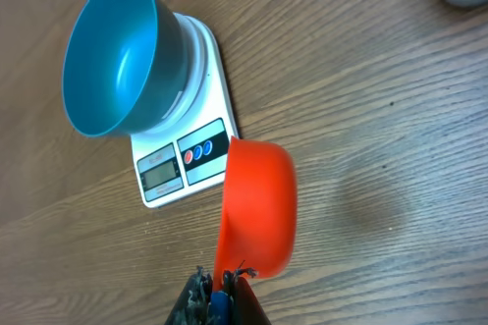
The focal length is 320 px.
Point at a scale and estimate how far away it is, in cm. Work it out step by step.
Position in the image: (178, 148)
Edges: (163, 204), (213, 38)
Apparent size = √((213 - 163)² + (204 - 38)²) = 173 px
Real size ≈ 19.8 cm
Distance from the camera = focal length × real size / apparent size = 320 × 19.8 / 173 = 36.6 cm
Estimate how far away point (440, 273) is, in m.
0.226
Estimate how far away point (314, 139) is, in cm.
29.2
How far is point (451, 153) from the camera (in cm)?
22.9
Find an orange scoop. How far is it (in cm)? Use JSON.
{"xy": [259, 210], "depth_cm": 10.9}
